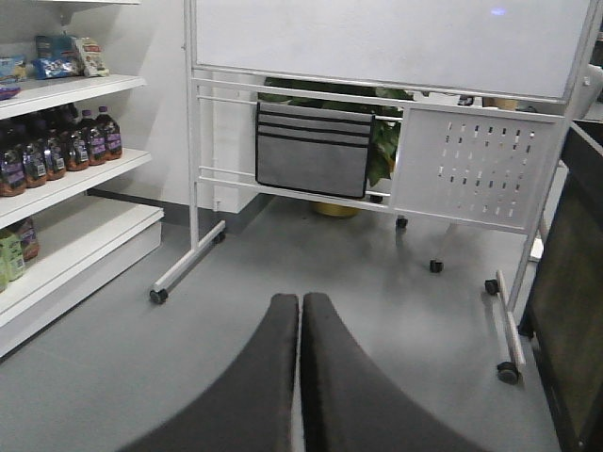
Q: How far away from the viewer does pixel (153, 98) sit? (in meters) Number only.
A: 2.08
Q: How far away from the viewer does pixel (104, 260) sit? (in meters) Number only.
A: 1.74
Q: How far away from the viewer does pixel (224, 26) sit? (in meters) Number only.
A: 1.52
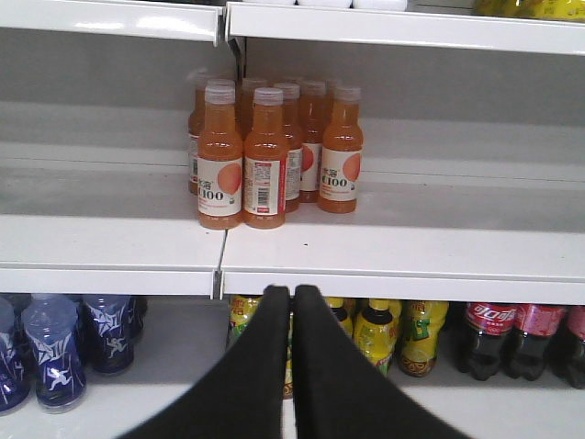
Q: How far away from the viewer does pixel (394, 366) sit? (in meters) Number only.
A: 0.84
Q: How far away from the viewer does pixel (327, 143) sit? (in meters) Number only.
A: 0.70
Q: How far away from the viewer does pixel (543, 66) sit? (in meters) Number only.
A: 0.81
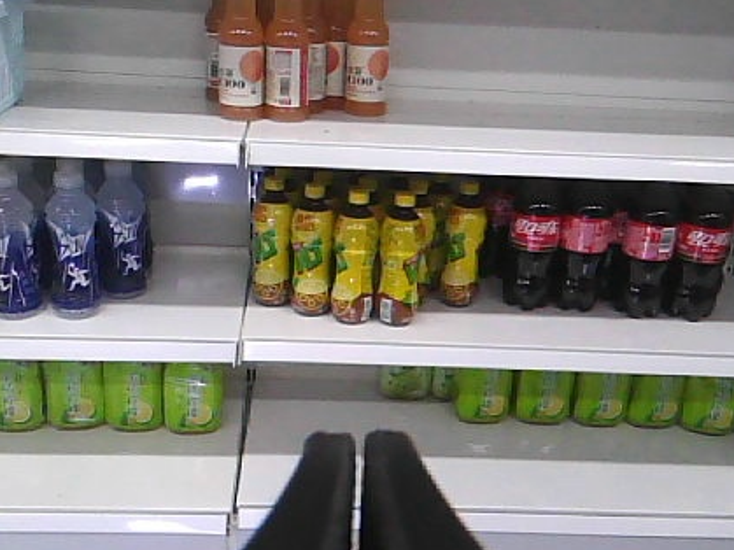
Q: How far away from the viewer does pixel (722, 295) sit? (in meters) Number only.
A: 1.53
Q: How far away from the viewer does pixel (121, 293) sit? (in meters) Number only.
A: 1.36
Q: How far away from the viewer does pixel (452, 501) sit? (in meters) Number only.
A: 1.35
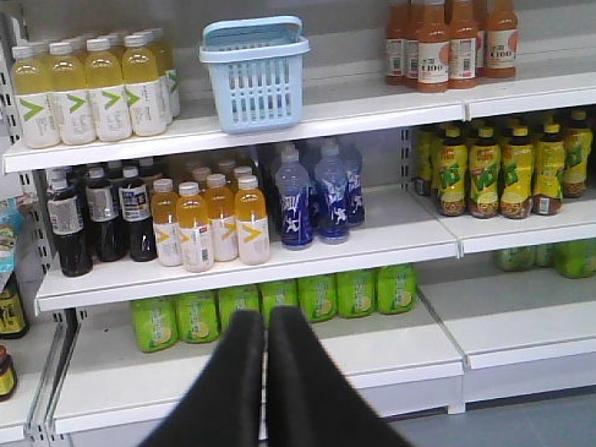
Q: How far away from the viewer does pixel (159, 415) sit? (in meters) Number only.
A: 1.28
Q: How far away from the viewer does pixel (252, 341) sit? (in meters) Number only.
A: 0.10
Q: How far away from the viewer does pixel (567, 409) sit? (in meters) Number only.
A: 1.41
